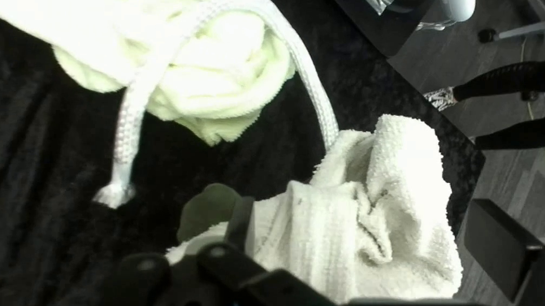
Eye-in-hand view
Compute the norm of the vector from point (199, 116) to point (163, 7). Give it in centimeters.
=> Straight line: 6.9 centimeters.
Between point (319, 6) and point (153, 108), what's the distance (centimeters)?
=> I'd say 19.3 centimeters.
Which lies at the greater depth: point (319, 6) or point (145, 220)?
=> Farther: point (319, 6)
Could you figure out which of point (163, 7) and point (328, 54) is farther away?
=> It would be point (328, 54).
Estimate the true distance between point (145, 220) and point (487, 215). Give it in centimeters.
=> About 22.8 centimeters.
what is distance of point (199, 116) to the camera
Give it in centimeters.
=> Depth: 25.8 centimeters.
